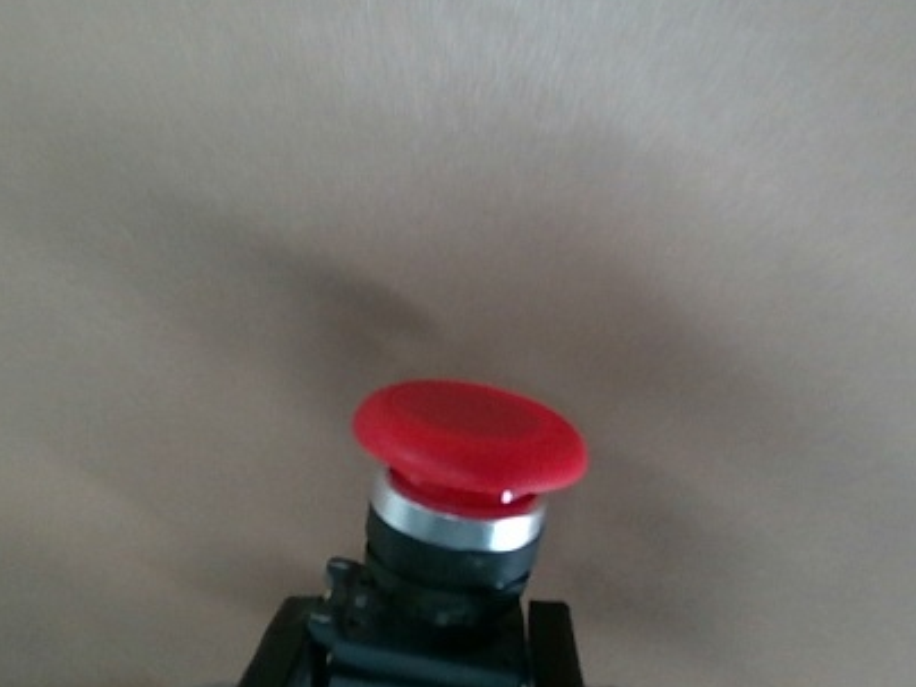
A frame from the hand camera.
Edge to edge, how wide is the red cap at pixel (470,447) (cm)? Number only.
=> 4
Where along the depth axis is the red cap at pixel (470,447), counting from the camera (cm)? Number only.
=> 14
